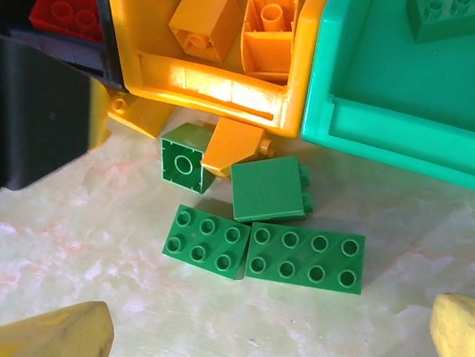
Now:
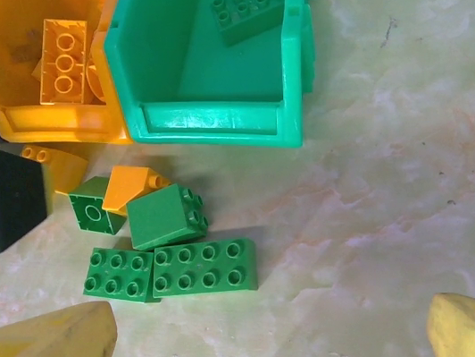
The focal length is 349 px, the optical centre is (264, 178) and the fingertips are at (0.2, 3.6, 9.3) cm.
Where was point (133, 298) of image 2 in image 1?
[221, 272]
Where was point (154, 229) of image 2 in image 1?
[262, 203]
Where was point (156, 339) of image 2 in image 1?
[233, 318]
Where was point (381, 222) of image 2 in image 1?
out of view
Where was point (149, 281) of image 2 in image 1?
[242, 257]
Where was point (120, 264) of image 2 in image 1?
[212, 231]
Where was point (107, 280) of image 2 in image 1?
[194, 245]
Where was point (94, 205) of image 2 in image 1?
[187, 156]
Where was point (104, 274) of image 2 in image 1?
[189, 237]
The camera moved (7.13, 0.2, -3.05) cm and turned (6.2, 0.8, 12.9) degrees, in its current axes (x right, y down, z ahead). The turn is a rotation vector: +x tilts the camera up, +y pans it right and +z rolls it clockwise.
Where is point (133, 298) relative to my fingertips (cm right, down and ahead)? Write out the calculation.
Match in image 1: (221, 272)
Lens distortion: small
Corrected for the turn = (221, 272) rotated by (-6.2, -0.8, -12.9) degrees = (242, 322)
Parallax in x = 242 − 133 = 109 px
Pixels from centre = 242 − 264 = -22 px
Depth = (focal length × move right − pixels from centre × move ahead) ÷ parallax = (349 × 7.13 − (-22) × (-3.05)) ÷ 109 = (2488.37 − 67.1) ÷ 109 = 2421.27 ÷ 109 = 22.2 cm
Right of the camera = (x − centre x) × depth ÷ focal length = (133 − 264) × 22.2 ÷ 349 = -8.3 cm
Down from the camera = (y − centre y) × depth ÷ focal length = (298 − 178) × 22.2 ÷ 349 = 7.6 cm
Offset = (right, down, depth) − fingertips = (-8.3, 7.6, 22.2) − (0.2, 3.6, 9.3) = (-8.5, 4.0, 12.9) cm
Between the fingers? no
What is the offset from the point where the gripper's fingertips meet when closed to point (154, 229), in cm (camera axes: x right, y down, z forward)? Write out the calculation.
Match in image 1: (262, 203)
Lens distortion: small
Corrected for the turn = (262, 203) rotated by (-6.2, -0.8, -12.9) degrees = (267, 241)
Parallax in x = 267 − 154 = 113 px
Pixels from centre = 267 − 264 = 3 px
Depth = (focal length × move right − pixels from centre × move ahead) ÷ parallax = (349 × 7.13 − 3 × (-3.05)) ÷ 113 = (2488.37 − (-9.15)) ÷ 113 = 2497.52 ÷ 113 = 22.1 cm
Right of the camera = (x − centre x) × depth ÷ focal length = (154 − 264) × 22.1 ÷ 349 = -7.0 cm
Down from the camera = (y − centre y) × depth ÷ focal length = (229 − 178) × 22.1 ÷ 349 = 3.2 cm
Offset = (right, down, depth) − fingertips = (-7.0, 3.2, 22.1) − (0.2, 3.6, 9.3) = (-7.2, -0.4, 12.8) cm
Between the fingers? no
